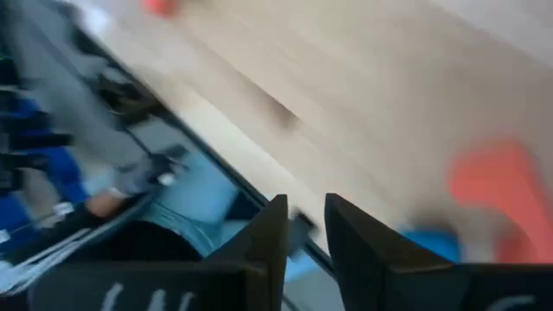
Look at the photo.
the red arch near (497, 186) left-right relation to gripper: right
the red arch near (497, 186) distance along gripper axis (cm): 3.2
